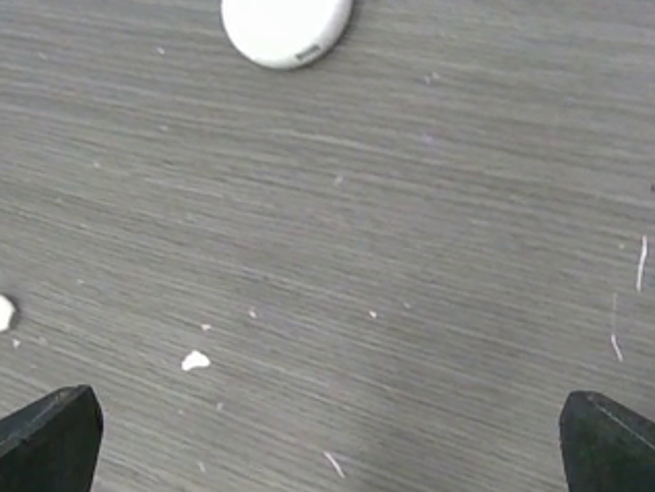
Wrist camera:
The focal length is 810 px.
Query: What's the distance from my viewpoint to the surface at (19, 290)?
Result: I'd say 32.7 centimetres.
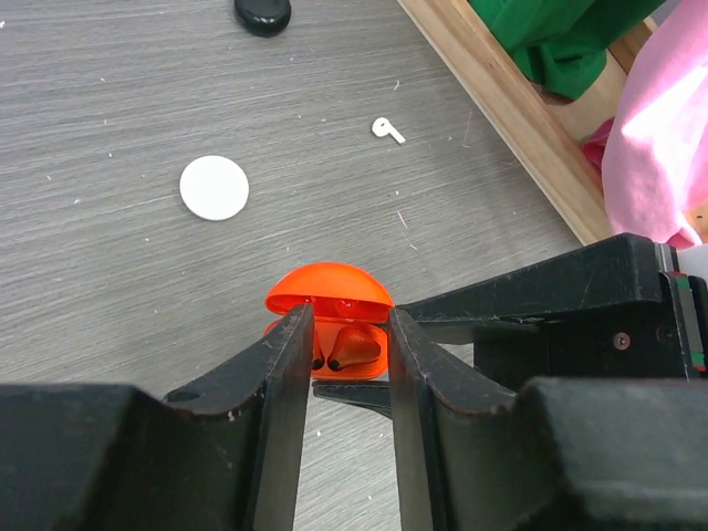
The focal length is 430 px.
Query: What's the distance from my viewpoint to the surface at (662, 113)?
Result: I'd say 27.9 centimetres.
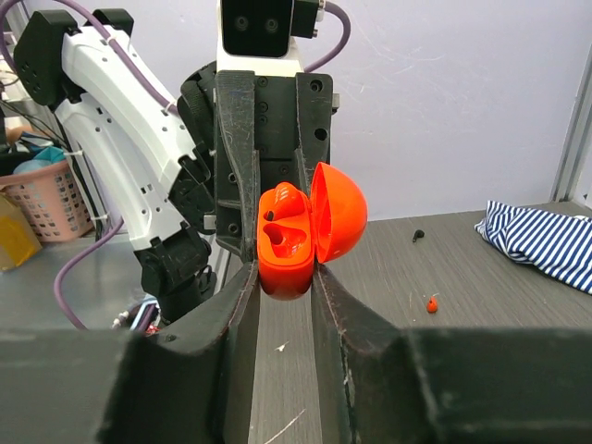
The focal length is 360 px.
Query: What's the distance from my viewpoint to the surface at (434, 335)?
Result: I'd say 3.3 centimetres.
